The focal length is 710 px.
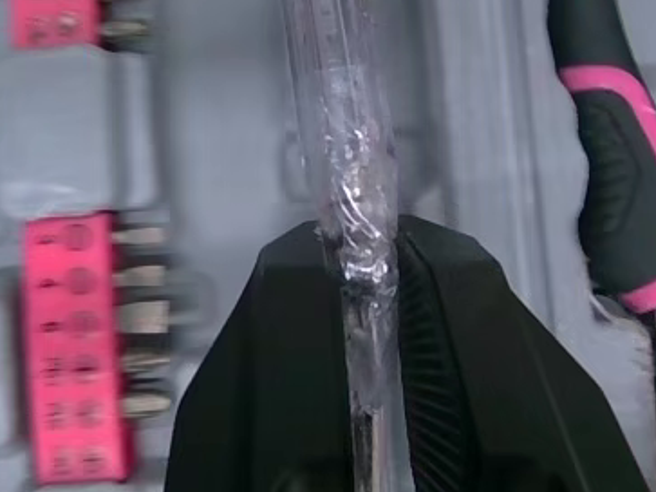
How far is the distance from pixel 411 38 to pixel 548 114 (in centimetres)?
2.9

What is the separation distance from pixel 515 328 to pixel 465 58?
0.07 metres

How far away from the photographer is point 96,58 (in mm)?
125

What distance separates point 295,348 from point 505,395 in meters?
0.02

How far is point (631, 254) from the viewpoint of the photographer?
0.13 m

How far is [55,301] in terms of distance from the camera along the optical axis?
0.13 meters

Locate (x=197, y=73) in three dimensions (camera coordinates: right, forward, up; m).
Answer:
(-0.025, 0.136, 0.034)

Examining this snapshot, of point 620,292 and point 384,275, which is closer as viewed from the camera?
point 384,275

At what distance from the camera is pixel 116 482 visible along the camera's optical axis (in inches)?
5.12

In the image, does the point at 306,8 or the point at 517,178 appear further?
the point at 517,178

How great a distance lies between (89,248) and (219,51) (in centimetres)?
4.6

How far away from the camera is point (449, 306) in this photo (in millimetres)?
73

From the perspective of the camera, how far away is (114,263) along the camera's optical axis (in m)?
0.13

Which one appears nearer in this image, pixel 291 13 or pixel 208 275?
pixel 291 13

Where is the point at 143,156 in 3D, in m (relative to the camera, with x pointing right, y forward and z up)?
(-0.034, 0.130, 0.017)

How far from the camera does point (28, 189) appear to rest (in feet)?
0.41

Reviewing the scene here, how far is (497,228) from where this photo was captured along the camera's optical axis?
0.431ft
